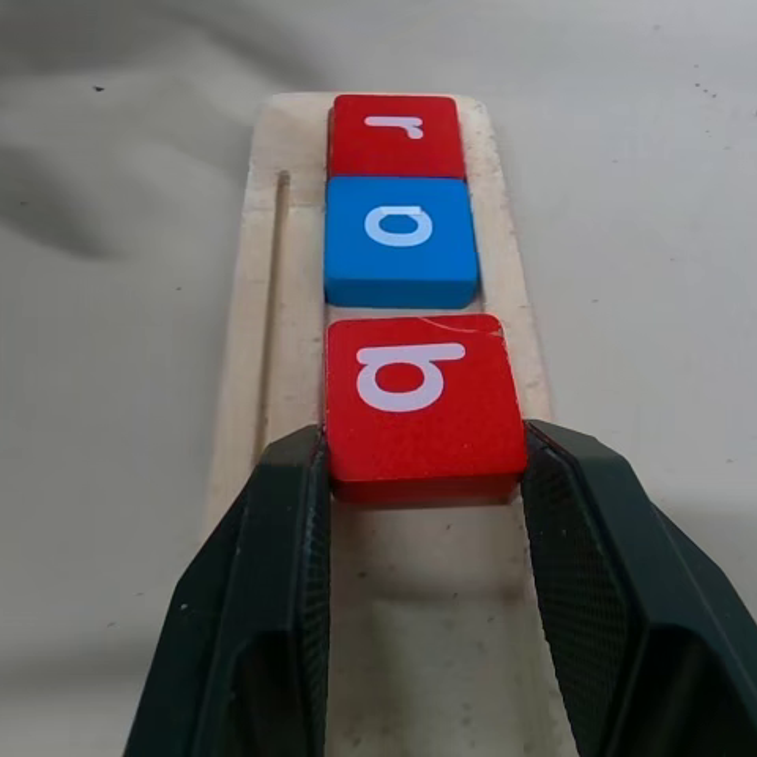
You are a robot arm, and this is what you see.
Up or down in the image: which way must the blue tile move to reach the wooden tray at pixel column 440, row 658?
Down.
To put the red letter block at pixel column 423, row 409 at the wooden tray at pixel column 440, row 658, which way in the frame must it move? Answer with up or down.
Down.
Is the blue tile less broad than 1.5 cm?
No.
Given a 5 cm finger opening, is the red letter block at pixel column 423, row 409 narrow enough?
Yes.
